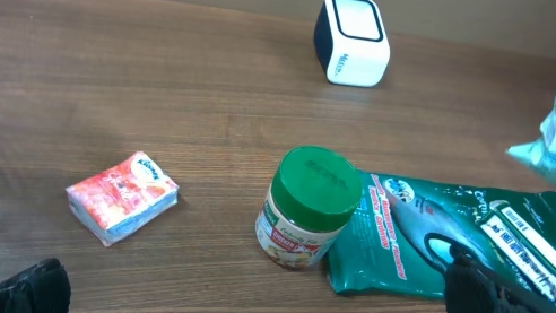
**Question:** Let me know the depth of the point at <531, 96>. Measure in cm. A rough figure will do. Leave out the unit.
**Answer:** 67

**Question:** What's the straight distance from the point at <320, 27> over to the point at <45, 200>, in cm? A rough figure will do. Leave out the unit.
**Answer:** 43

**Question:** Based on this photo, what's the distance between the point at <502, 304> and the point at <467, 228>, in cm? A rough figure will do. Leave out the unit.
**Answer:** 34

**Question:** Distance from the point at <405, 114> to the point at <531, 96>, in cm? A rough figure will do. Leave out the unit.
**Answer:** 31

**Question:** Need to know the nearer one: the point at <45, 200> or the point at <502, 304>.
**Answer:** point at <502, 304>

